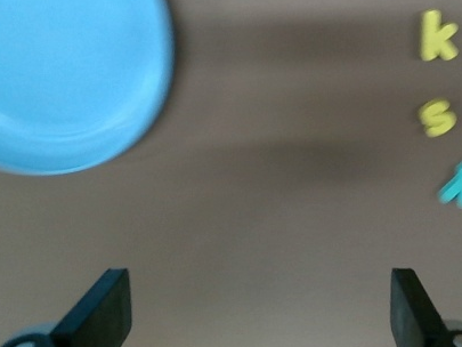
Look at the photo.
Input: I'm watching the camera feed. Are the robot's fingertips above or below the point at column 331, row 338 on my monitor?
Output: Above.
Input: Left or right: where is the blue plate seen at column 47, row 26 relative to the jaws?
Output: Left.
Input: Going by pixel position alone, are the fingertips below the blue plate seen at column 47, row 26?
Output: Yes.
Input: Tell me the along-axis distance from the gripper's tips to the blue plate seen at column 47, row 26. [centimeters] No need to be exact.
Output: 14 cm.
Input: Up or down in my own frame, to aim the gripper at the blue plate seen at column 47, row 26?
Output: Up.
